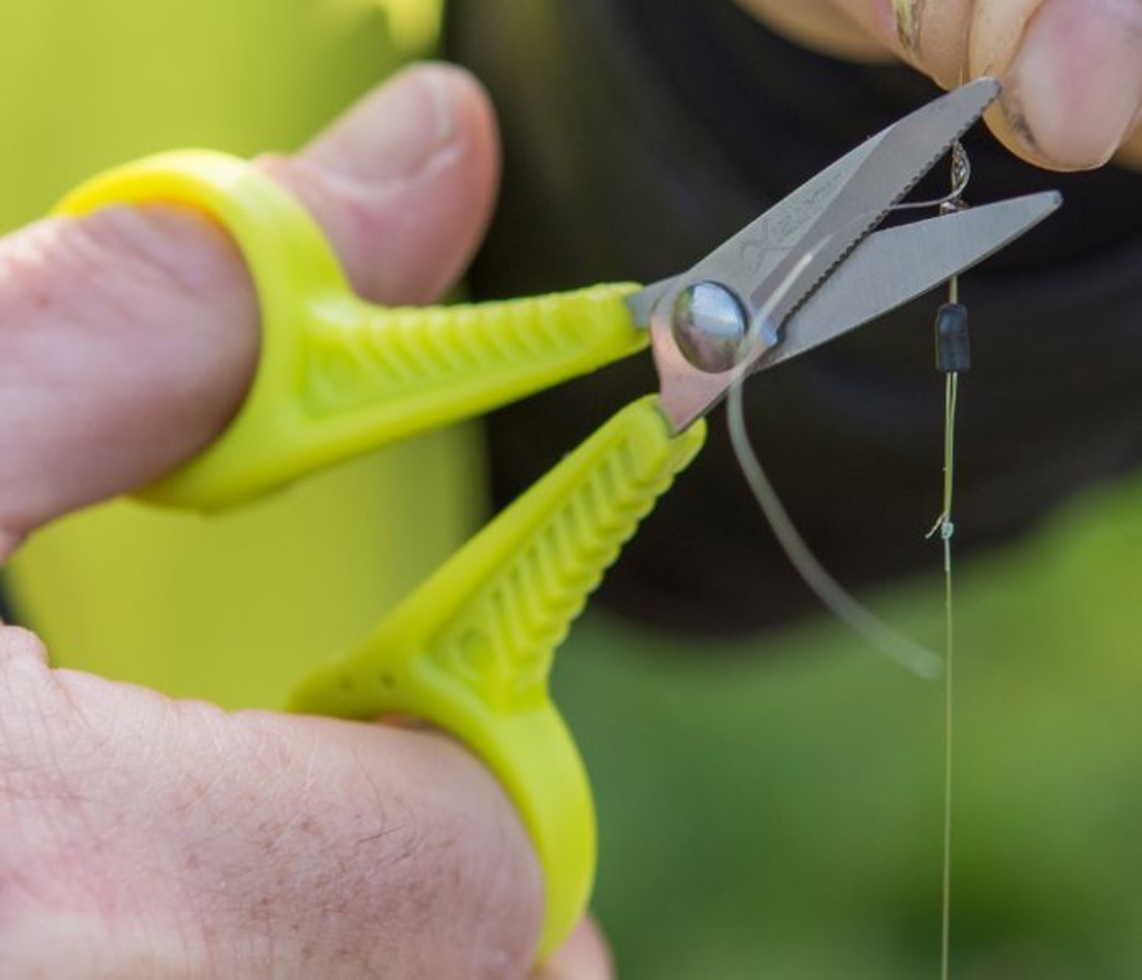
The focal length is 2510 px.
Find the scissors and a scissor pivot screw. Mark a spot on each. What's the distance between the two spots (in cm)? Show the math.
Scissors: at (515, 356), depth ≈ 28.8 cm
Scissor pivot screw: at (709, 325), depth ≈ 27.5 cm
Gap across the image ≈ 2.2 cm
Depth gap = 28.8 − 27.5 = 1.3 cm
Distance = √(gap across the image² + depth gap²) = √(2.2² + 1.3²) = 2.6 cm
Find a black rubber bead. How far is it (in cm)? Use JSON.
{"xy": [953, 338], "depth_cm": 27.0}
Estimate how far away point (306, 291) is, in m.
0.31
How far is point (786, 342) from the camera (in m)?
0.28
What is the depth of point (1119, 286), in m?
0.35
